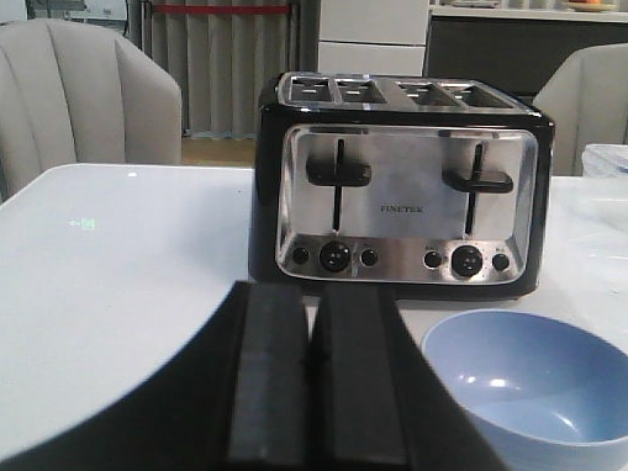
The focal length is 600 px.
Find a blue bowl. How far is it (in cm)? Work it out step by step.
Location: (538, 393)
Endpoints: (485, 309), (618, 469)
Apparent size = √((618 - 485)² + (469 - 309)²) = 208 px
Real size ≈ 13.1 cm
Distance = focal length · real size / apparent size = 600 · 13.1 / 208 = 37.8 cm
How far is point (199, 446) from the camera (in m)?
0.069
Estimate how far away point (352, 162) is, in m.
0.505
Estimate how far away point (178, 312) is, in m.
0.517
